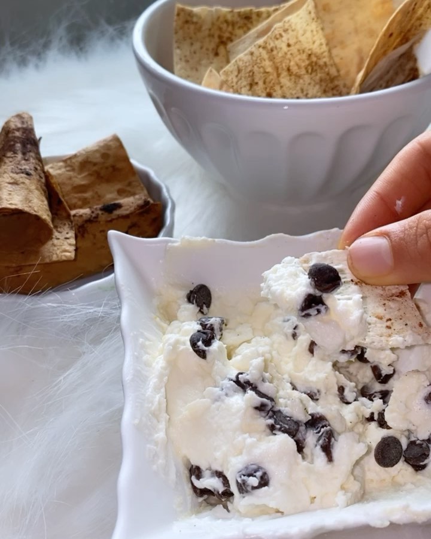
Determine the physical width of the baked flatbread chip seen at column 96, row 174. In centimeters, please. Probably around 4 cm.
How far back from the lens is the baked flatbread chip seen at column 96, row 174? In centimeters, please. It's roughly 46 cm from the lens.
